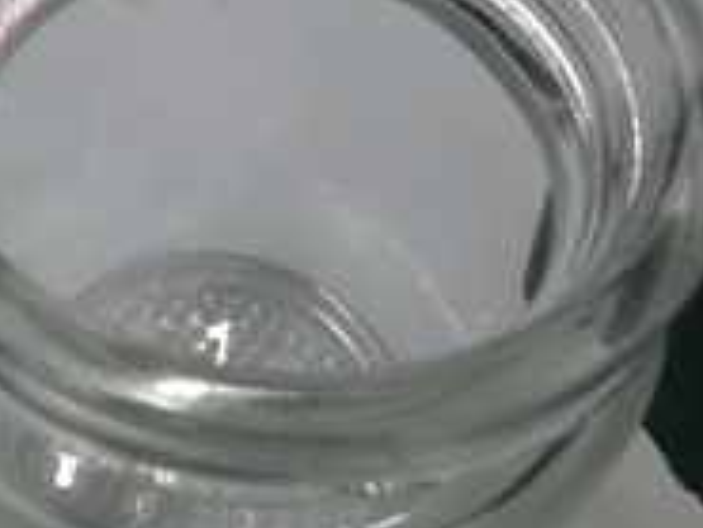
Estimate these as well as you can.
1. Compute the depth of the point at <290, 442> in camera coordinates. Use metres.
0.072 m
2. What's the distance between the point at <370, 290> and the point at <245, 419>? Use metres.
0.097 m
3. Please estimate how far the point at <85, 245> lies from the point at <374, 332>. Use metres.
0.059 m
4. What is the distance between the camera and the point at <374, 332>? Use metres.
0.161 m
